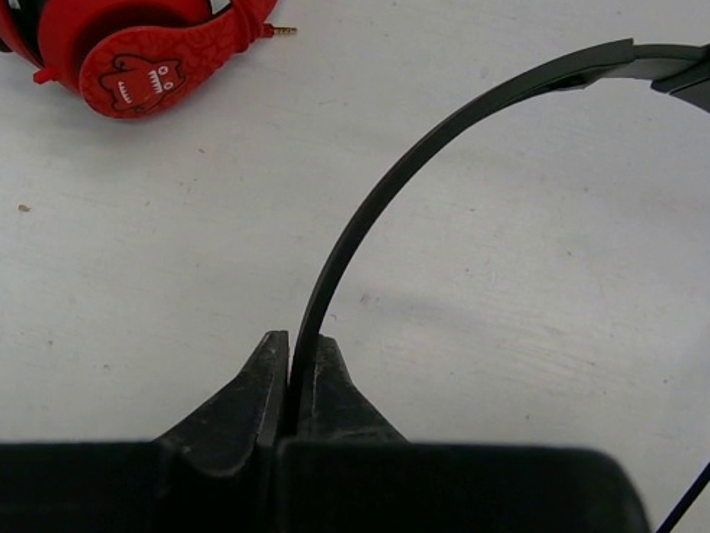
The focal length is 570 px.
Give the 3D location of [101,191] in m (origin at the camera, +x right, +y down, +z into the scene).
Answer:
(-0.145, -0.043, 0.318)

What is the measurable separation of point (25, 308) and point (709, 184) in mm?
389

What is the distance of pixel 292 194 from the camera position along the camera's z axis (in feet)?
1.053

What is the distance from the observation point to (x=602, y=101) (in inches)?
13.31

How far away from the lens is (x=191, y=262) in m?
0.310

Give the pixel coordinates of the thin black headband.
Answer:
(371, 201)

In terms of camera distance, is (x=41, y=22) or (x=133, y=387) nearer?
(x=41, y=22)

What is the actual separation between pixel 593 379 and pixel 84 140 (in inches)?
12.39

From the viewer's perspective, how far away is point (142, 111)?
29.9 centimetres

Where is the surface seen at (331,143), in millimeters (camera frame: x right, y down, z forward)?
(-14, -70, 328)

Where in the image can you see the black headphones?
[450,133]

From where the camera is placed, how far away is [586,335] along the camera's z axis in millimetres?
308

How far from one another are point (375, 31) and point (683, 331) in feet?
0.797

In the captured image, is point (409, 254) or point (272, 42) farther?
point (272, 42)

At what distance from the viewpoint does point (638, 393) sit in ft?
0.992

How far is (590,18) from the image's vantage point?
35.1 centimetres

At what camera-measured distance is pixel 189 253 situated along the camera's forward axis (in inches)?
12.26

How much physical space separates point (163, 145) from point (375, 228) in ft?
0.434

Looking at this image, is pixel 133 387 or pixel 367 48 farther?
pixel 367 48
